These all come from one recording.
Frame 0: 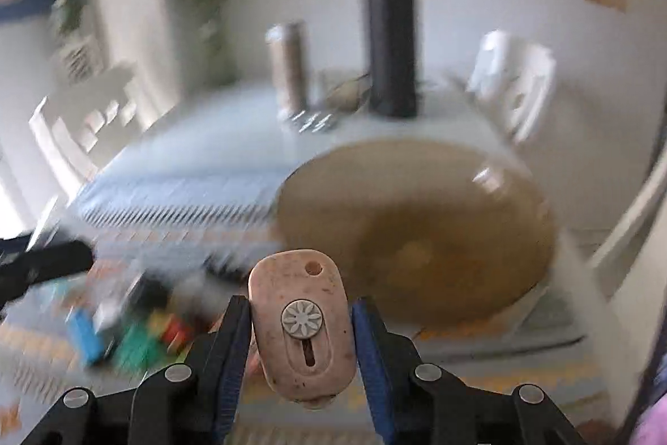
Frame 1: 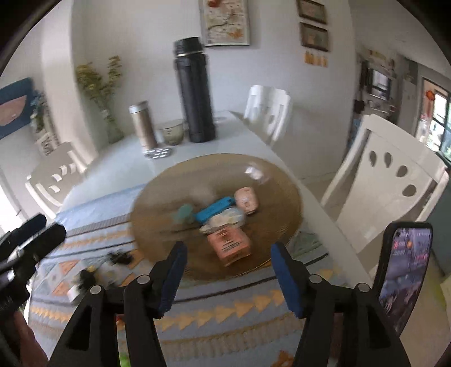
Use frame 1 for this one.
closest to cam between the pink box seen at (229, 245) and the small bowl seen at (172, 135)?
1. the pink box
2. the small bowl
1. the pink box
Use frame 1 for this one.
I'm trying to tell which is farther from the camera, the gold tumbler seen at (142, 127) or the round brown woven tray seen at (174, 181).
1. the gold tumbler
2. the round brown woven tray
1. the gold tumbler
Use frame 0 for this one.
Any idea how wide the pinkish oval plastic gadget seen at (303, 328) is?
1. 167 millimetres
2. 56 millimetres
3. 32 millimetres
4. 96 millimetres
3. 32 millimetres
